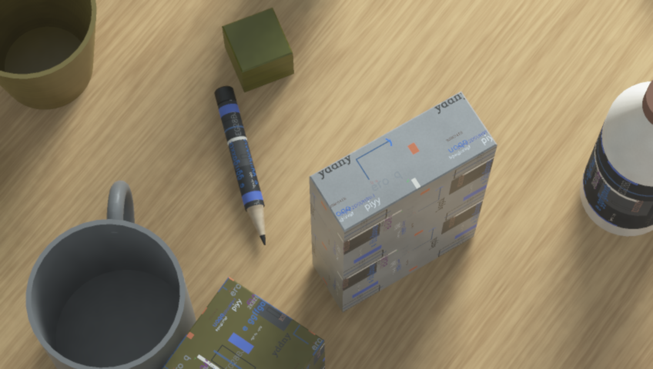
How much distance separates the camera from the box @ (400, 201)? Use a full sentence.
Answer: The distance from the camera to the box @ (400, 201) is 93 centimeters.
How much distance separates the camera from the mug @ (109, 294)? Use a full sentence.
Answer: The distance from the camera to the mug @ (109, 294) is 108 centimeters.
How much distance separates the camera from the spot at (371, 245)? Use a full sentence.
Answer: The distance from the camera to the spot at (371, 245) is 98 centimeters.
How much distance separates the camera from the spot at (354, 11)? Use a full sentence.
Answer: The distance from the camera to the spot at (354, 11) is 115 centimeters.
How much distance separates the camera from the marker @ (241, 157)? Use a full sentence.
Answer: The distance from the camera to the marker @ (241, 157) is 110 centimeters.
